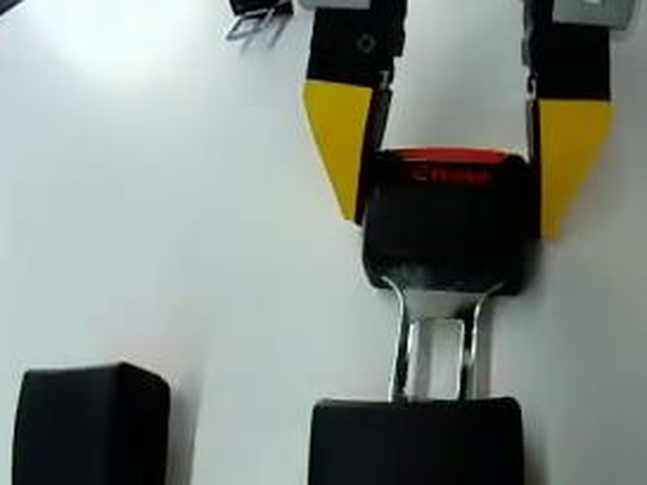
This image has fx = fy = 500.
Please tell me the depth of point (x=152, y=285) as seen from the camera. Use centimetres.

18.7 cm

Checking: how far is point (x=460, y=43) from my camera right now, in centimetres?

22.3 cm

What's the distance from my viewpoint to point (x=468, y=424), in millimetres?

104 mm

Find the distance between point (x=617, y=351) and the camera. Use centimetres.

12.7 cm

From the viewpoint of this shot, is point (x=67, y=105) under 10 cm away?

nope

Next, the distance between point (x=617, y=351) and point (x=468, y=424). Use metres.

0.059 m

